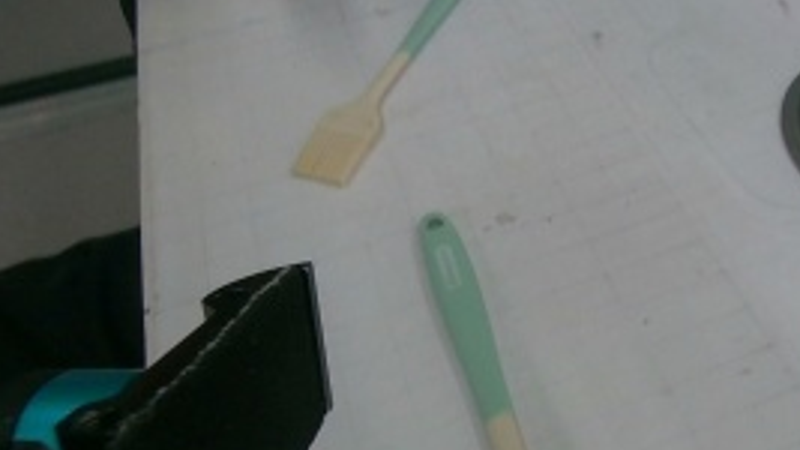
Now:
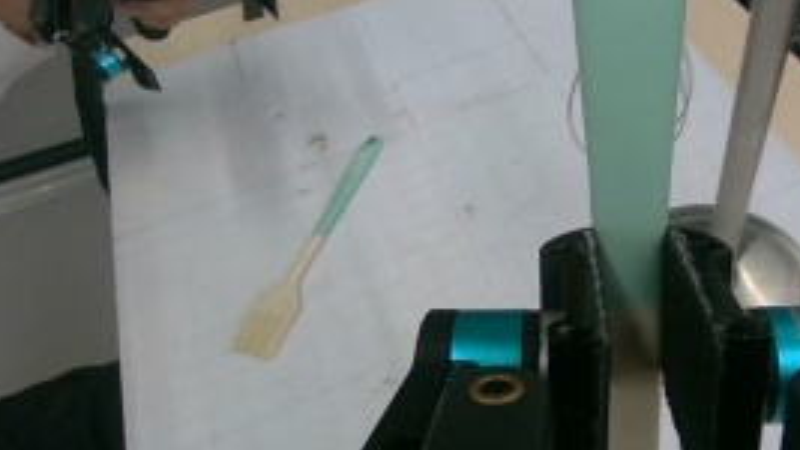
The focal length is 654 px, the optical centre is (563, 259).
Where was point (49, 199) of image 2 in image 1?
[57, 126]
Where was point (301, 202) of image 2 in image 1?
[379, 23]
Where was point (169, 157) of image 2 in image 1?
out of view
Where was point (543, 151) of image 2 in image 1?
out of view
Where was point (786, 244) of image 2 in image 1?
out of view
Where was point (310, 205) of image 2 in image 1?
[391, 26]
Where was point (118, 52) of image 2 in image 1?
out of view
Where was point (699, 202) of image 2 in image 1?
out of view
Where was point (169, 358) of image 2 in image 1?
[205, 182]
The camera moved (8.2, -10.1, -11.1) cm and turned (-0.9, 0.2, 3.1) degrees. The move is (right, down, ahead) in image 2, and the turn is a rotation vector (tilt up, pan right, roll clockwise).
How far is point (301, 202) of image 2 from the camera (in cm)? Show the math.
Match in image 1: (379, 23)
Lens distortion: small
With the camera's turn undone = (379, 23) rotated by (0.9, -0.2, -3.1) degrees = (363, 22)
Parallax in y = 22 − 202 = -180 px
Pixels from centre = 22 − 259 = -237 px
Depth = (focal length × move down − pixels from centre × move ahead) / parallax = (654 × (-10.1) − (-237) × (-11.1)) / (-180) = (-6605.4 − 2630.7) / (-180) = -9236.1 / (-180) = 51.3 cm
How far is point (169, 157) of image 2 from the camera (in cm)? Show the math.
Match in image 1: out of view, so can't triangulate
Estimated depth ≈ 54.5 cm
